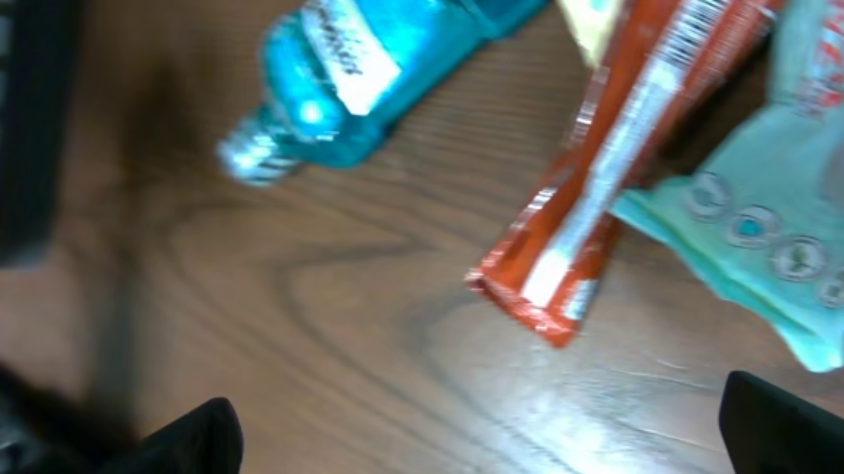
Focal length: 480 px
the teal pack left or right of hand	right
fingertip plane to the teal pack (m)	0.048
Image vertical correction to aim the gripper at the teal pack	up
